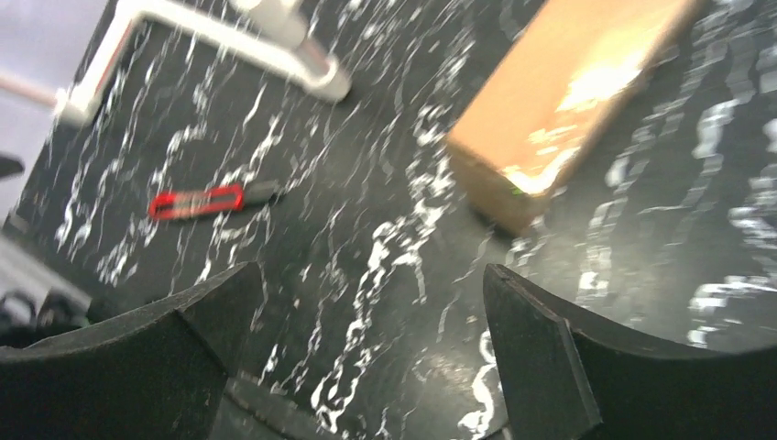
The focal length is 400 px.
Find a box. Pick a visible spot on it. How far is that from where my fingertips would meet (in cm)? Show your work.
Where the fingertips would meet: at (368, 271), depth ≈ 14.9 cm
Box: at (562, 82), depth ≈ 20.1 cm
Forward = object depth − fingertip depth = 20.1 − 14.9 = 5.2 cm
Right of the fingertips ≈ 9.6 cm
Down from the fingertips ≈ -9.0 cm
Total distance = √(forward² + right² + down²) = √(5.2² + 9.6² + (-9.0)²) = 14.1 cm
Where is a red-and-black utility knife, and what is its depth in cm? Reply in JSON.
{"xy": [187, 203], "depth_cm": 48.2}
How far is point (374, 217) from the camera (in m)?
0.421
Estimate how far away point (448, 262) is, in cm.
39.0
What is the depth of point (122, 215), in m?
0.533
